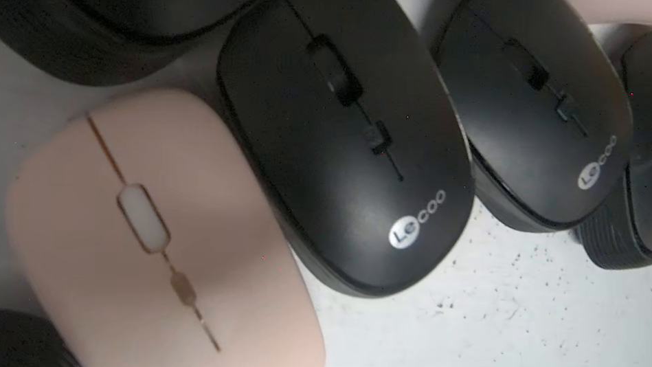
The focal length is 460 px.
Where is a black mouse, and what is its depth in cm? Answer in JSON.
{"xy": [336, 99], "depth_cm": 11.6}
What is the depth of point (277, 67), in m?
0.112
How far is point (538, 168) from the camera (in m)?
0.151
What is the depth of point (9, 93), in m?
0.106
